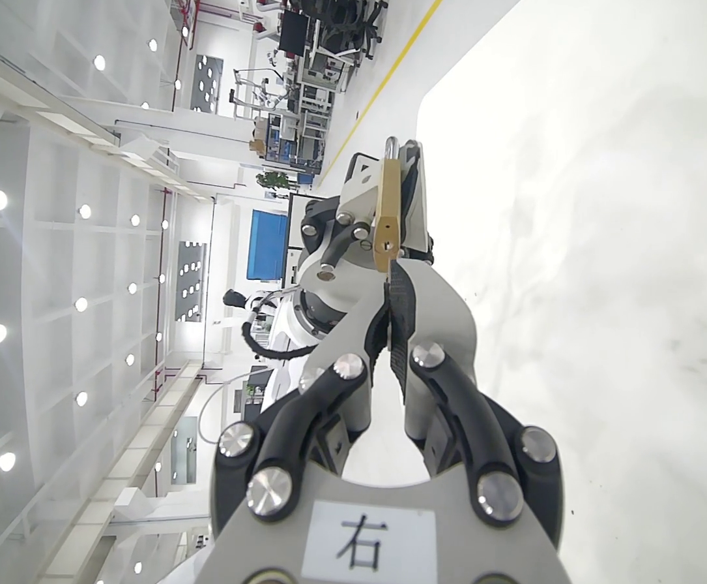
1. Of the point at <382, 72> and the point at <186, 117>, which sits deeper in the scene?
Farther: the point at <186, 117>
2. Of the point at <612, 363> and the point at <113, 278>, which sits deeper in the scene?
Farther: the point at <113, 278>
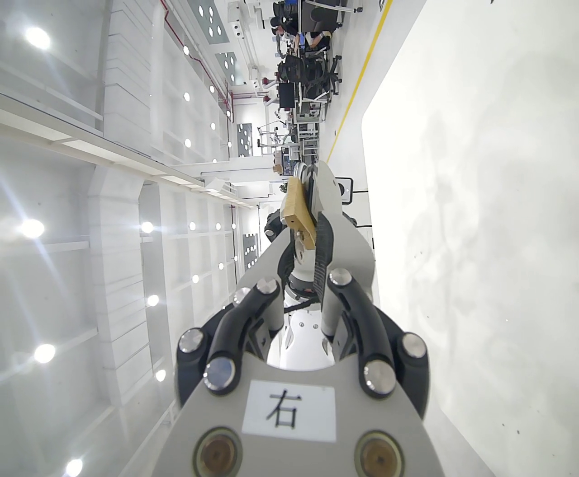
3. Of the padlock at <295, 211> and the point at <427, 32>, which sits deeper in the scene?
Farther: the point at <427, 32>
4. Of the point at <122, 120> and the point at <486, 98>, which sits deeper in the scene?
Farther: the point at <122, 120>
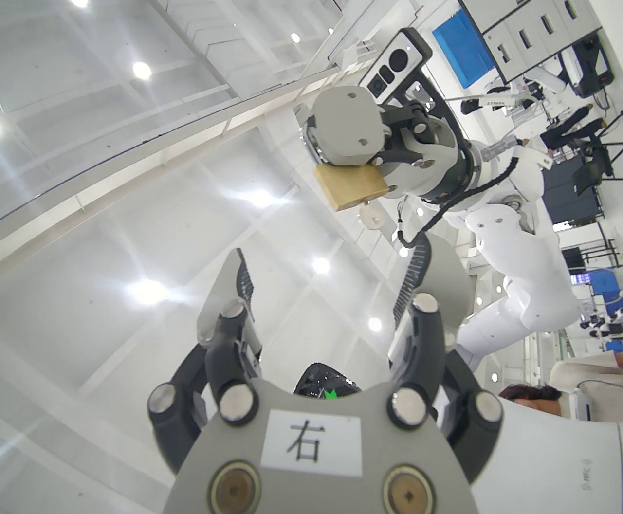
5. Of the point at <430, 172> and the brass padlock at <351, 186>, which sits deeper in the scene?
Farther: the point at <430, 172>
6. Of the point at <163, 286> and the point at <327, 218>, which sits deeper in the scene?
Farther: the point at <327, 218>
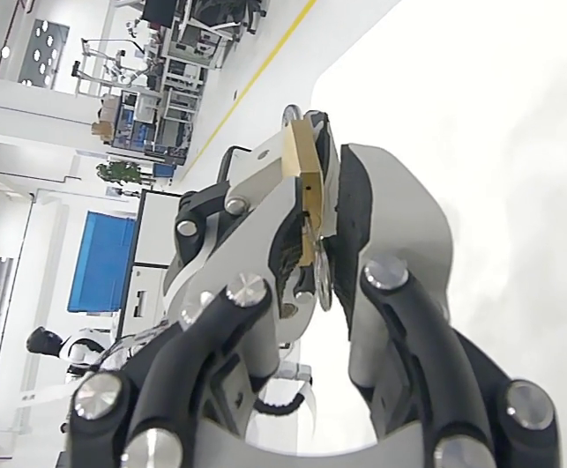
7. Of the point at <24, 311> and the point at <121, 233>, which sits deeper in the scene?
Farther: the point at <24, 311>
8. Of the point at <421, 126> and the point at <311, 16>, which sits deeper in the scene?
Farther: the point at <311, 16>
